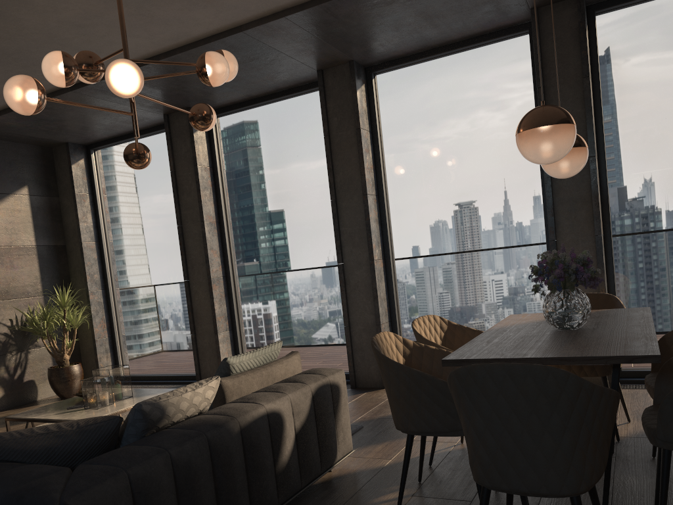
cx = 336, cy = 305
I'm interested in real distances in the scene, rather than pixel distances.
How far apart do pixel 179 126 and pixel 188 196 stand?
0.75 m

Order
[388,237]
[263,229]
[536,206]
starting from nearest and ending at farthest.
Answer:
1. [536,206]
2. [388,237]
3. [263,229]

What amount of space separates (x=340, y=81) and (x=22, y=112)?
124 inches

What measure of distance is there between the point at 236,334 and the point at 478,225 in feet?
9.49

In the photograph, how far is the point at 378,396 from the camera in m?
5.12

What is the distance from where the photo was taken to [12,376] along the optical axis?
6.52 m

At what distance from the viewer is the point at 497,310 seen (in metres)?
5.17

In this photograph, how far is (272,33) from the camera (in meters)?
4.45

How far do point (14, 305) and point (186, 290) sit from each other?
6.65 feet

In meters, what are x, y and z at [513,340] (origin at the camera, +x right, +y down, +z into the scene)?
(0.79, 0.16, 2.59)

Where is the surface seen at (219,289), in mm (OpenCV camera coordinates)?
(-1280, -175, 6331)

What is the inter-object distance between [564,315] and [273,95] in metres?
4.26

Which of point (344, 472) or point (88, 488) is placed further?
point (344, 472)

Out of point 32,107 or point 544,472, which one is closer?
point 544,472

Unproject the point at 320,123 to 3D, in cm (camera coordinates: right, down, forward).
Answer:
(-16, -180, 576)

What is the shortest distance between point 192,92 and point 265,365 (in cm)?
353

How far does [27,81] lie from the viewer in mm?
2796

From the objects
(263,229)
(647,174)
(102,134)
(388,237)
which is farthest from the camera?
(102,134)

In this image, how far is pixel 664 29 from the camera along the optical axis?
4.38 metres

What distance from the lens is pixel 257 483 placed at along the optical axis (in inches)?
101

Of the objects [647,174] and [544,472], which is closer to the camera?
[544,472]

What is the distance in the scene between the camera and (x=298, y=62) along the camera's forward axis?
203 inches

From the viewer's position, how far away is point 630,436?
11.2 ft
